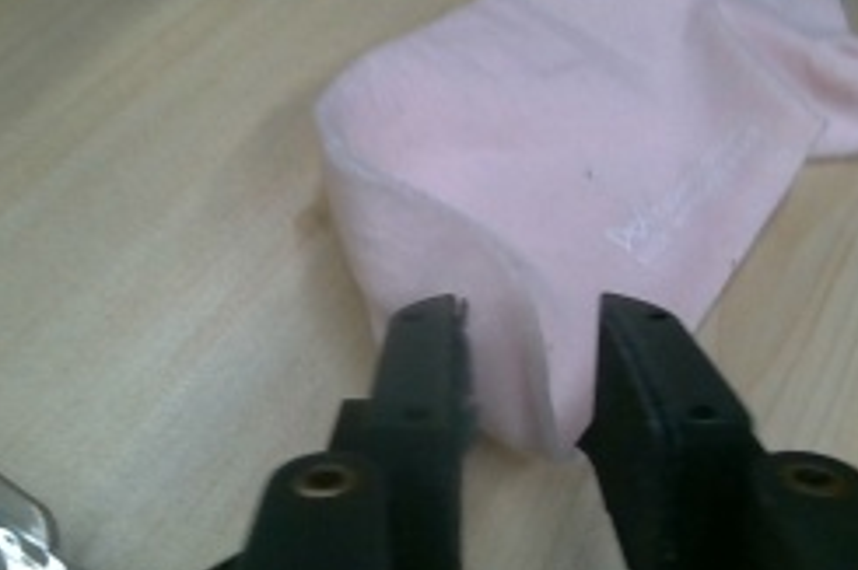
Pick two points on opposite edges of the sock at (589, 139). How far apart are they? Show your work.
Physical size ≈ 7.8 cm
Endpoints: (463, 8), (725, 280)
Apparent size = √((725 − 463)² + (280 − 8)²) = 378 px
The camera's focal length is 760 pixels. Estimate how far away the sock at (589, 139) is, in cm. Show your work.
Depth = focal length × physical size / apparent size = 760 × 7.8 / 378 = 15.7 cm
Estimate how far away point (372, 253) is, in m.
0.098
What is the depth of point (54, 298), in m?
0.114
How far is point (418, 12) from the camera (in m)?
0.161
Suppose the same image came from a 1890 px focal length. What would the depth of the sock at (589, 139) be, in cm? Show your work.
Depth = focal length × physical size / apparent size = 1890 × 7.8 / 378 = 39.0 cm
